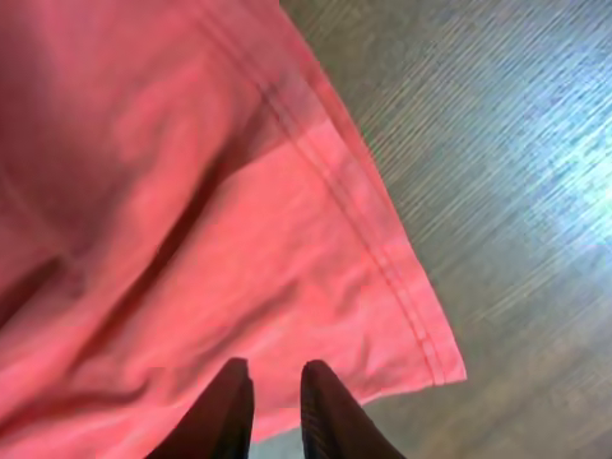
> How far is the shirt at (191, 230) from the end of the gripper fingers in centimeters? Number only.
11.8
